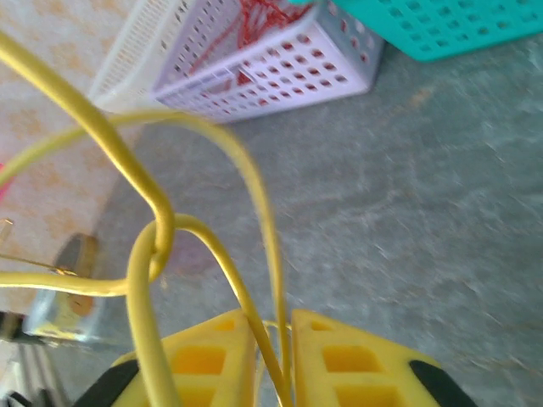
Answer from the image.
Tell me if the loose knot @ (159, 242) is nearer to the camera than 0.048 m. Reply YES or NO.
NO.
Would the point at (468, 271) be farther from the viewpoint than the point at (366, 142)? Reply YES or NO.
NO.
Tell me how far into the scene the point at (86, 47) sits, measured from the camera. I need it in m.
0.627
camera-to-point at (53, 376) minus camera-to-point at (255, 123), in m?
0.092
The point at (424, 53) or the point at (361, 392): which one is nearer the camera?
point at (361, 392)
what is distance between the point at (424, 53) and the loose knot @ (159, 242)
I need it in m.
0.221
